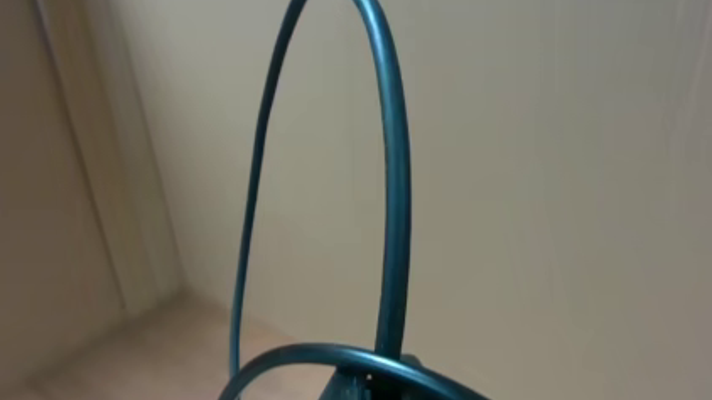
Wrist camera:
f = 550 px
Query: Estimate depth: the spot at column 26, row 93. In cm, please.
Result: Around 71.3 cm.
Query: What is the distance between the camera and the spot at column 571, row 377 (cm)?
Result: About 52.7 cm.
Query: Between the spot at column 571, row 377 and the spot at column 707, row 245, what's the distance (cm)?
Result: It comes to 19.9 cm.
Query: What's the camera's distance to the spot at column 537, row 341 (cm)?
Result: 53.5 cm, roughly.
